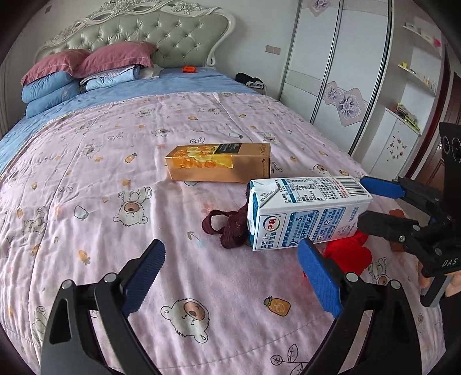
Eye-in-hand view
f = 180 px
the spot where the gold carton @ 244,163 is: what camera-relative move (left/right, up/down, forward/back) gets the brown cloth @ 234,232 there?
A. 0.4 inches to the right, 2.6 inches down, 1.4 inches forward B. 0.4 inches to the right, 2.6 inches up, 1.4 inches forward
B.
Is the 1.3 inches finger gap wide enough to fit the gold carton @ 244,163?
A. No B. Yes
A.
